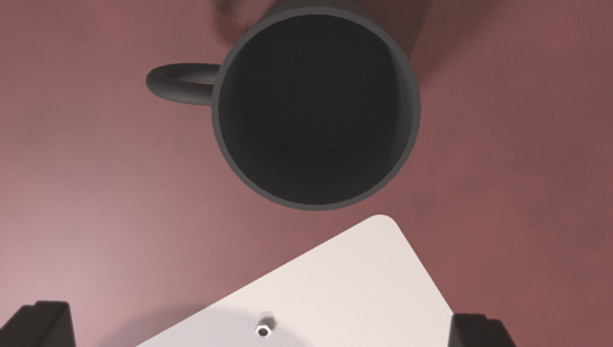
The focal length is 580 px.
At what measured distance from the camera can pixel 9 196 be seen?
1.149 ft

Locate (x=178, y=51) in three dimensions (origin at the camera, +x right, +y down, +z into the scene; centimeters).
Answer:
(-7.0, -6.7, 31.8)

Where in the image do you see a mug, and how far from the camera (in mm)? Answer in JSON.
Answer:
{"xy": [307, 104], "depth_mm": 322}

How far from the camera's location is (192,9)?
0.310 meters

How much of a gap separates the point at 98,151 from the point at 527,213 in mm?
255

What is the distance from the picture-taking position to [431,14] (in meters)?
0.307

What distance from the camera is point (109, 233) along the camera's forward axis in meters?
0.357

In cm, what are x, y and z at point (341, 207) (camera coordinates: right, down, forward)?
(1.6, 1.5, 25.8)

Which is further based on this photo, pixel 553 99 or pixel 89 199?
pixel 89 199

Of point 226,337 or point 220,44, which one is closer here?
point 220,44

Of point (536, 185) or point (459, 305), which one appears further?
point (459, 305)

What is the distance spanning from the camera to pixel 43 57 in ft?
1.052

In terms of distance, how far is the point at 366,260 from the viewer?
0.359 metres

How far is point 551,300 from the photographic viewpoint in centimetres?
36.5

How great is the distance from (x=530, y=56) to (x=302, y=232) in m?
0.163

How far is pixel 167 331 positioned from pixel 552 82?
11.03 inches

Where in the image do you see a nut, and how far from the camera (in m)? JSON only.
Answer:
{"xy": [262, 333], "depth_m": 0.376}

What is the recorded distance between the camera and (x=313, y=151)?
0.330m

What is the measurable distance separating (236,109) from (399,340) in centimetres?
19.2
